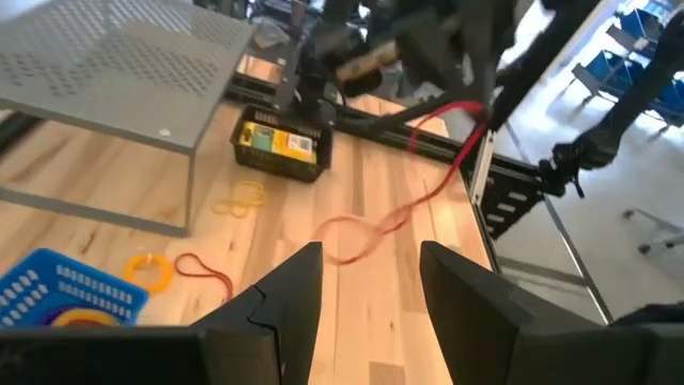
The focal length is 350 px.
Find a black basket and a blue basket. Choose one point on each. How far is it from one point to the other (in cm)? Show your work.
Black basket: at (254, 158), depth: about 53.8 cm
Blue basket: at (50, 283), depth: about 33.6 cm
Offset across the image: about 20.7 cm
Depth offset = 53.8 - 33.6 = 20.2 cm
Distance = sqrt(offset across the image^2 + depth offset^2) = sqrt(20.7^2 + 20.2^2) = 28.9 cm
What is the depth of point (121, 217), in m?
0.43
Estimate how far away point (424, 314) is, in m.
0.48
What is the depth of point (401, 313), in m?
0.47
